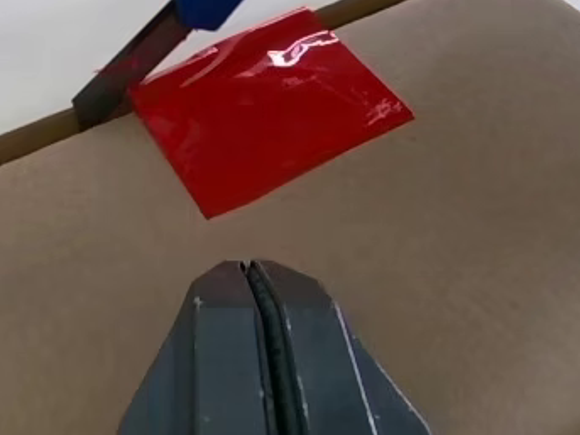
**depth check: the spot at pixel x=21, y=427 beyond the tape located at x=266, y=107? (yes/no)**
No

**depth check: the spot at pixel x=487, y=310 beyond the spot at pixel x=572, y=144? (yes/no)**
No

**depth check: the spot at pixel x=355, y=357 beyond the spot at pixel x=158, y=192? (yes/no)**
No

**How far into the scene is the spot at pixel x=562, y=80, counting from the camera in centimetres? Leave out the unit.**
14.0

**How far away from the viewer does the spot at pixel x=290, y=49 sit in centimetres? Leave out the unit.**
13.9

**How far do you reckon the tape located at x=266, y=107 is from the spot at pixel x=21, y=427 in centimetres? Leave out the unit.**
7.2

